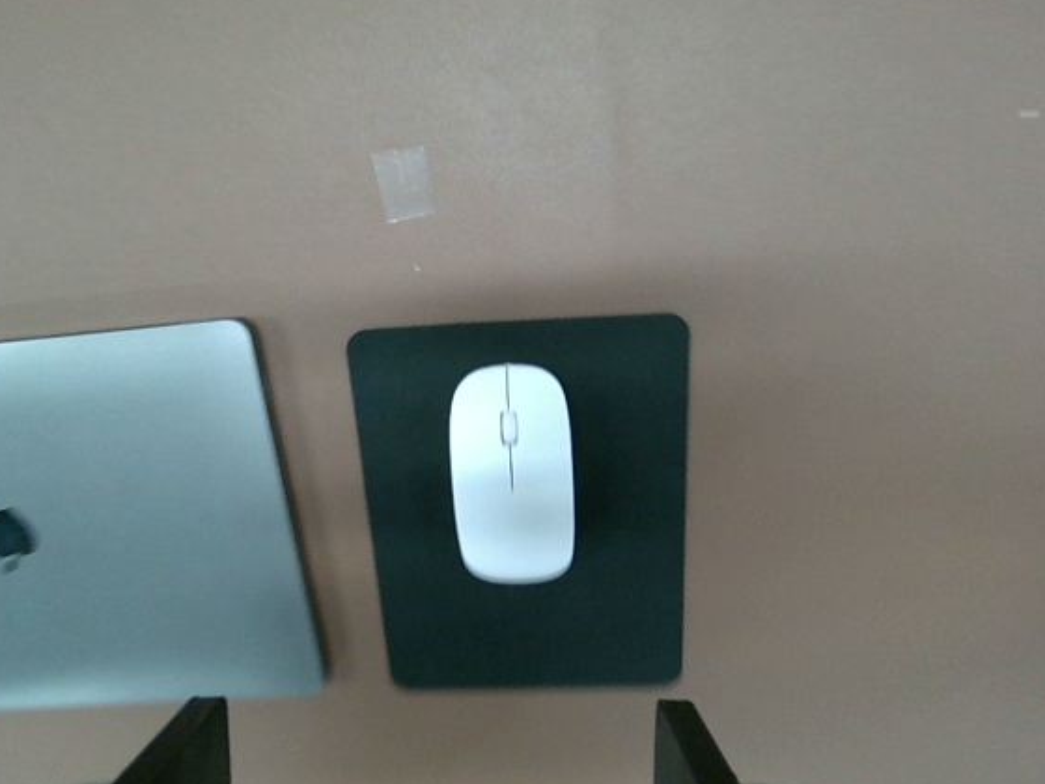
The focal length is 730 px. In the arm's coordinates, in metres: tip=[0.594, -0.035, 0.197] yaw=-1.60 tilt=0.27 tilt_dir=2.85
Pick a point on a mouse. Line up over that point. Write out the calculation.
Mouse: pixel (510, 415)
Spot straight below the gripper: (497, 430)
Error right in the picture ~ 0.007 m
Error up in the picture ~ 0.007 m
Picture right, in the arm's axes = (cos(yaw), sin(yaw)) = (cos(-1.60), sin(-1.60)) = (-0.029, -1.000)
Picture up, in the arm's axes = (-sin(yaw), cos(yaw)) = (1.000, -0.029)
Move = error right * picture right + error up * picture up = 0.007 * (-0.029, -1.000) + 0.007 * (1.000, -0.029) = (0.007, -0.007) m
Goal = tip + move = (0.594, -0.035) + (0.007, -0.007) = (0.601, -0.042) m
Distance to move = sqrt(0.007**2 + (-0.007)**2) = 0.010 m
Lined up to begin with (within 0.02 m)? 0.010 < 0.02, so yes
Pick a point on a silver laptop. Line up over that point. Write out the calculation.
Silver laptop: pixel (92, 538)
Spot straight below the gripper: (497, 430)
Error right in the picture ~ -0.213 m
Error up in the picture ~ -0.059 m
Picture right, in the arm's axes = (cos(yaw), sin(yaw)) = (cos(-1.60), sin(-1.60)) = (-0.029, -1.000)
Picture up, in the arm's axes = (-sin(yaw), cos(yaw)) = (1.000, -0.029)
Move = error right * picture right + error up * picture up = -0.213 * (-0.029, -1.000) + (-0.059) * (1.000, -0.029) = (-0.053, 0.215) m
Goal = tip + move = (0.594, -0.035) + (-0.053, 0.215) = (0.541, 0.180) m
Distance to move = sqrt((-0.053)**2 + 0.215**2) = 0.221 m
Lined up to begin with (within 0.02 m)? 0.221 >= 0.02, so no
